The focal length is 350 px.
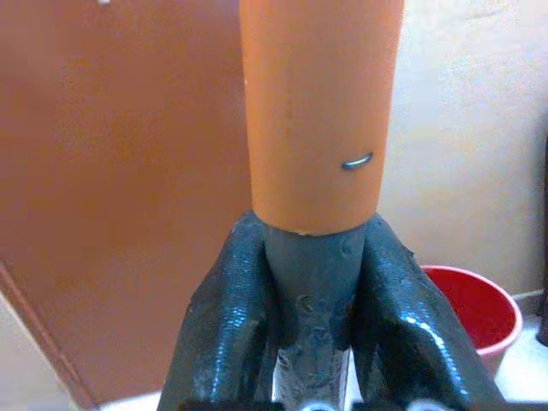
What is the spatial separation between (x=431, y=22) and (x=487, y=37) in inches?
5.12

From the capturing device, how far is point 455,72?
0.718 meters

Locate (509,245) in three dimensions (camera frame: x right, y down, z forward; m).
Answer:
(0.612, 0.099, 0.921)

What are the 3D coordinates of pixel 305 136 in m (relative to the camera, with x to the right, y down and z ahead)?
(0.004, -0.011, 0.055)

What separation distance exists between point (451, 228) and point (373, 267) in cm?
91.1

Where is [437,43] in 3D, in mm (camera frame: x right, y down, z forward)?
(318, -327, 687)

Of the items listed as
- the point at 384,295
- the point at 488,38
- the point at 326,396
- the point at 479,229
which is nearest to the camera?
the point at 384,295

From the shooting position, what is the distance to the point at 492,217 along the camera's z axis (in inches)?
34.62

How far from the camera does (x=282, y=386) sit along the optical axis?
3.43 inches

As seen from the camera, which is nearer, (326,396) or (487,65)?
(326,396)

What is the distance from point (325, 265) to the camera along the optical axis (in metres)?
0.063

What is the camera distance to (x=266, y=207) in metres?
0.062

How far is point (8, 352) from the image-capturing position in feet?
2.840

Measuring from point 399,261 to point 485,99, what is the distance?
849 millimetres

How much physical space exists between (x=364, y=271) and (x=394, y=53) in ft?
0.130

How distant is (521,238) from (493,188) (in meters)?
0.185

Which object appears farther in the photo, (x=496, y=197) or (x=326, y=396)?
(x=496, y=197)

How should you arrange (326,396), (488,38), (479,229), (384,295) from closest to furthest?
(384,295) → (326,396) → (488,38) → (479,229)

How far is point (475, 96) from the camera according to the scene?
29.43 inches

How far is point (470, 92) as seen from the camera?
2.437 feet

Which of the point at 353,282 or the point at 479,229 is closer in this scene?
the point at 353,282

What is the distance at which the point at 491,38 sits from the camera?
2.300 ft

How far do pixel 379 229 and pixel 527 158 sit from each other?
960 mm
